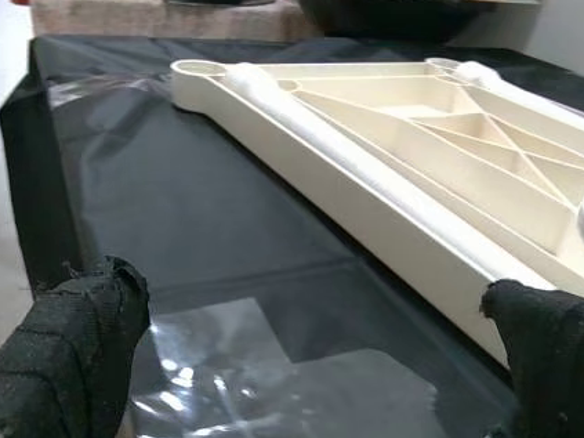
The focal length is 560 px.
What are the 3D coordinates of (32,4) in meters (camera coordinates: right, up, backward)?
(-0.458, 0.378, -0.995)

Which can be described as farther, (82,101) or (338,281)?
(82,101)

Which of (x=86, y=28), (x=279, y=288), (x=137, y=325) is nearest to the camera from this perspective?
(x=137, y=325)

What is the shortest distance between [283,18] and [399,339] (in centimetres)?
102.7

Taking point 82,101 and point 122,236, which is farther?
point 82,101

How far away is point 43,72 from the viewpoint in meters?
0.59

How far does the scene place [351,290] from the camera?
0.31m

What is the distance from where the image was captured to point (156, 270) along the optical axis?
11.89 inches

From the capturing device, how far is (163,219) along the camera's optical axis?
35.1 cm

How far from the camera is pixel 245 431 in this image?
0.21 metres

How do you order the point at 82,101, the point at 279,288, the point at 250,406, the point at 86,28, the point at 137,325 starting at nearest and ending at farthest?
the point at 137,325 < the point at 250,406 < the point at 279,288 < the point at 82,101 < the point at 86,28

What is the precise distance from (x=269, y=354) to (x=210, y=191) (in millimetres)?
166

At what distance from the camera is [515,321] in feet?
0.31

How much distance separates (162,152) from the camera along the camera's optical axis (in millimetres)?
440

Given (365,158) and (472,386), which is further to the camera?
(365,158)

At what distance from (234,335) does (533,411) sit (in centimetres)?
18.8

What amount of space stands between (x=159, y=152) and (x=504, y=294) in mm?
372

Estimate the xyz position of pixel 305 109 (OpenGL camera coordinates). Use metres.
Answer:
(0.011, 0.086, -0.449)

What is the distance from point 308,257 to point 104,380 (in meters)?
0.26

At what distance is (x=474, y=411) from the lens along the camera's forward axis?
240 mm

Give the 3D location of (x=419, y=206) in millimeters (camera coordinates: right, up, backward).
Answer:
(74, 7, -332)

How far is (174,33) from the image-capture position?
1.12 meters
